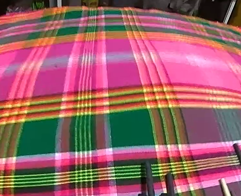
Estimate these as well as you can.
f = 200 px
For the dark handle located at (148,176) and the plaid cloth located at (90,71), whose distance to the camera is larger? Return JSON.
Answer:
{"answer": "plaid cloth"}
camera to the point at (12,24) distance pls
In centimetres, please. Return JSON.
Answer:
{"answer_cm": 34.0}
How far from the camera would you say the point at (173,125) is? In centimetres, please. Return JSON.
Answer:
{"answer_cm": 16.3}
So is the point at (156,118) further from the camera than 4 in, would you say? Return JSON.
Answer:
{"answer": true}
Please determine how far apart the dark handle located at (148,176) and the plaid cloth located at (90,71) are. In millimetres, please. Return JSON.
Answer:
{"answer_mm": 129}
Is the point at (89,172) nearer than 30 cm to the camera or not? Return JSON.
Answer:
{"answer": true}
